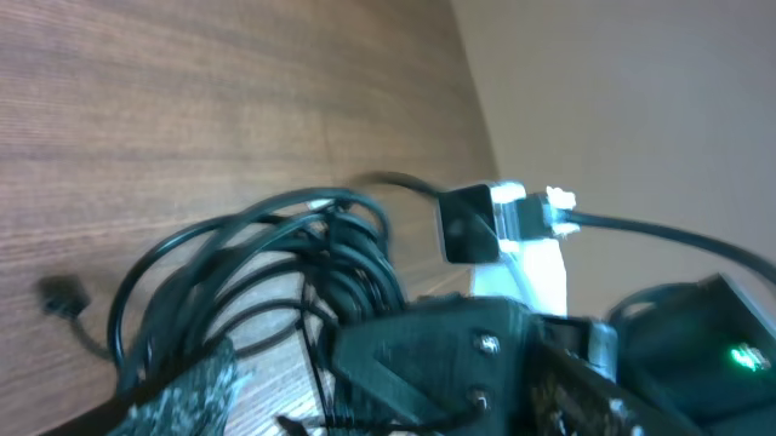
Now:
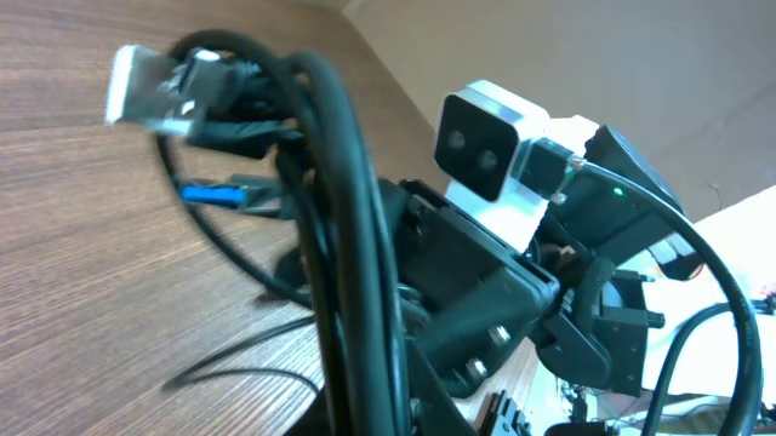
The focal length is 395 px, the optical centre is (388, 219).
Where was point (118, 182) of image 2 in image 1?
[134, 104]
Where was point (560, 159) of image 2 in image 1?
moved
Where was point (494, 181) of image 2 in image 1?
moved
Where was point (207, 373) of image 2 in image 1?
hidden
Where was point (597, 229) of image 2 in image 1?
moved
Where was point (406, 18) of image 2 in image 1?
[516, 24]
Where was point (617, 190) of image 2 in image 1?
moved
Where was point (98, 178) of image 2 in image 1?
[110, 91]
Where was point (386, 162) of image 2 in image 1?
[441, 177]
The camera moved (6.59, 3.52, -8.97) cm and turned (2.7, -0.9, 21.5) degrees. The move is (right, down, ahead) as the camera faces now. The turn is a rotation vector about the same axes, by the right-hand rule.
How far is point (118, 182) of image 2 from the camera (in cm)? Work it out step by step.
Match in image 1: (134, 104)
Lens distortion: small
Without the rotation = (134, 104) rotated by (-2.7, 0.9, -21.5) degrees = (124, 222)
Shift in y = 222 - 182 = 40 px
Pixels from centre = 222 - 219 = 3 px
Depth = (focal length * move down - pixels from centre * move ahead) / shift = (395 * 3.52 - 3 * (-8.97)) / 40 = (1390.4 - (-26.91)) / 40 = 1417.31 / 40 = 35.4 cm
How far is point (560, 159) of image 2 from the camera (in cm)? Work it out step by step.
Match in image 1: it moved, so can't triangulate
Depth ~ 16.1 cm
